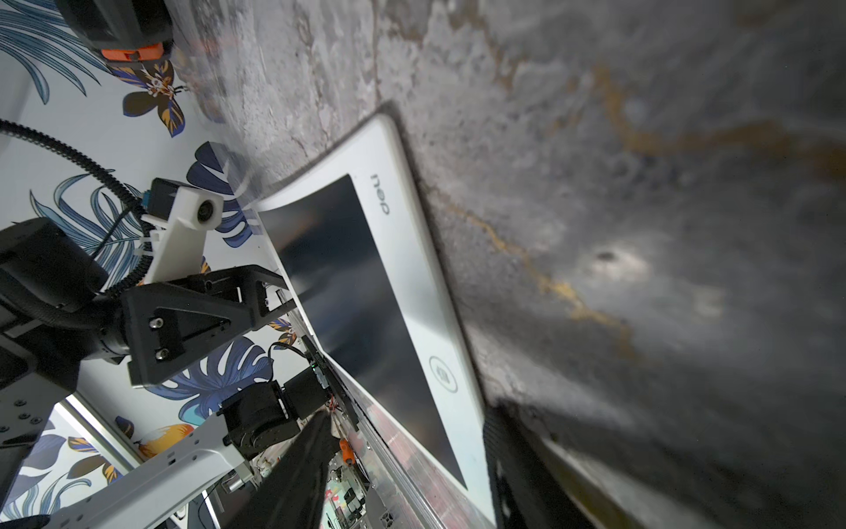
* **the tablet @ (389,293) left-right offset from the jaws:** 0.4 inches left
* **the tablet @ (389,293) forward separation from the jaw tips along the gripper's pointing direction:** 1.4 inches
